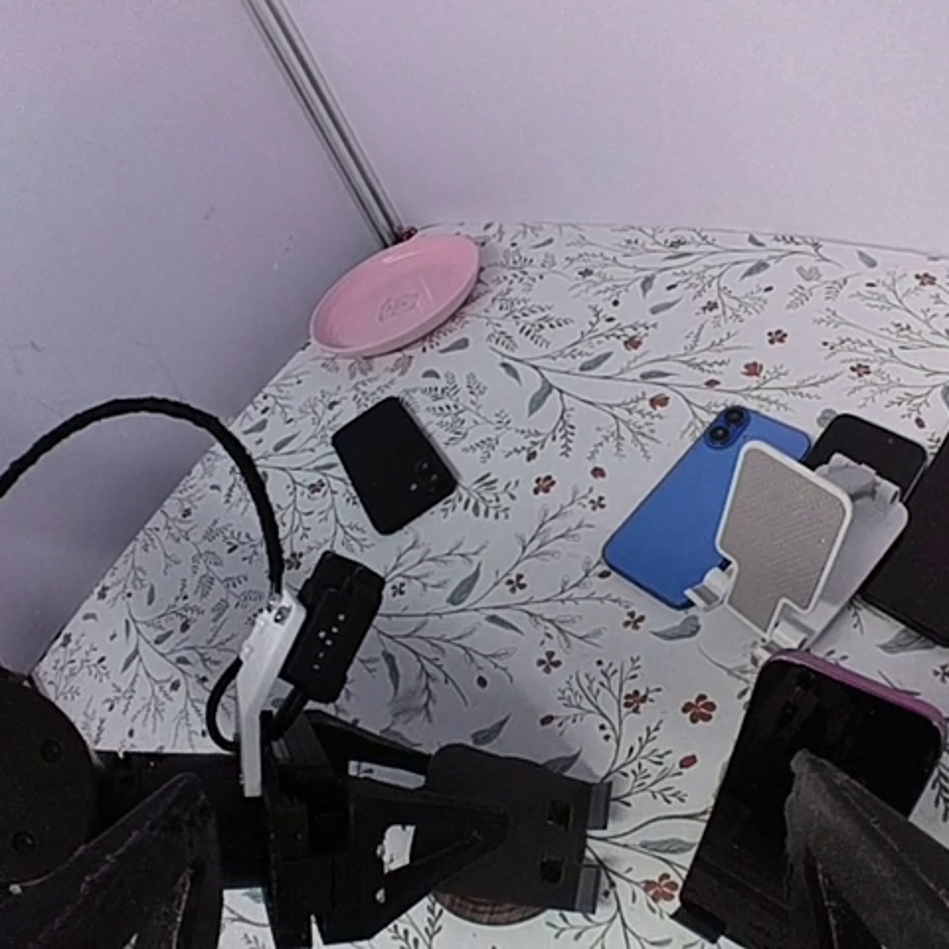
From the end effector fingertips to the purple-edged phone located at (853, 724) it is 15.3 cm.
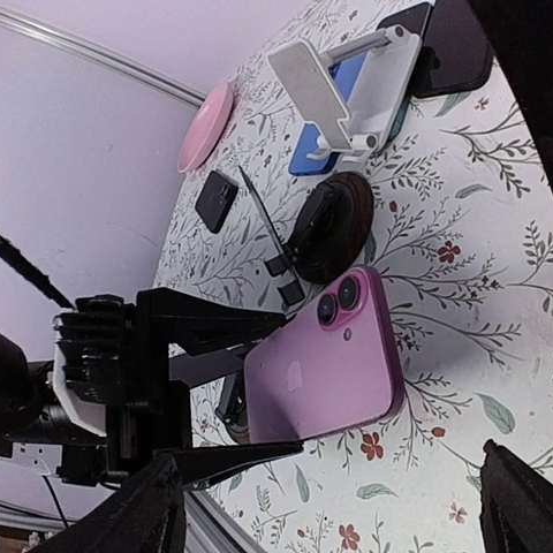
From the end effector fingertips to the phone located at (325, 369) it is 9.1 cm.
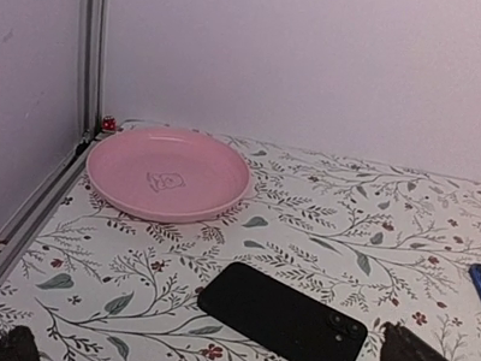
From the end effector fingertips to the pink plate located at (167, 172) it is 42.8 cm.
